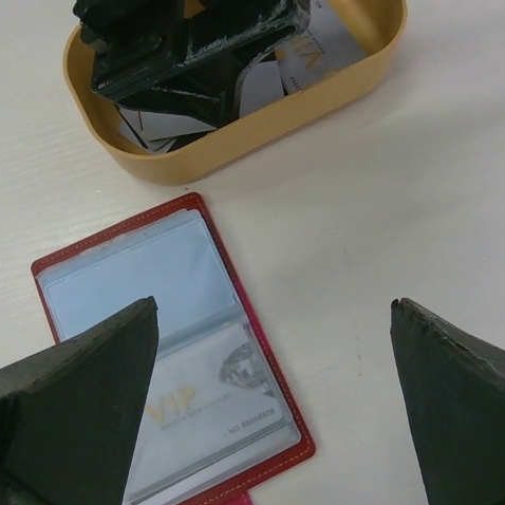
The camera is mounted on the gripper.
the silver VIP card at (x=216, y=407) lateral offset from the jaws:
left 0.030 metres
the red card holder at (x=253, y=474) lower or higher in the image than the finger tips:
lower
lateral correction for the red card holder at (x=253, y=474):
left 0.011 metres
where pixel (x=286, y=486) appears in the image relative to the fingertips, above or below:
below
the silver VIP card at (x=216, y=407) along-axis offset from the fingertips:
0.006 metres
